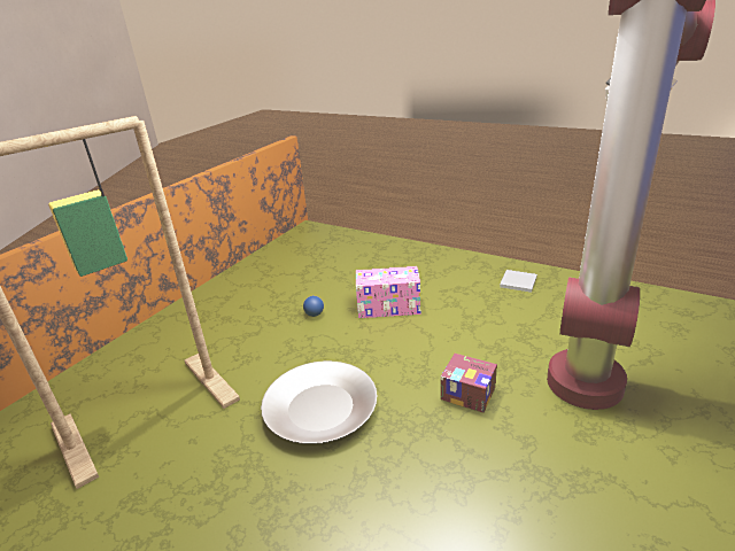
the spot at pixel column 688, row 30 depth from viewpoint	29 inches.
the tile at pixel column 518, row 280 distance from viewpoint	44 inches.
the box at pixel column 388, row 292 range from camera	40 inches.
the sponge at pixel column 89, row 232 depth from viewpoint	27 inches.
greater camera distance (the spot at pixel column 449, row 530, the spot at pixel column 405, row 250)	The spot at pixel column 405, row 250.
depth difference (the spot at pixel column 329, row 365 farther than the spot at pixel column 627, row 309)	7 inches.
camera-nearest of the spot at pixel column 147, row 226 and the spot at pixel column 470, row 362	The spot at pixel column 470, row 362.
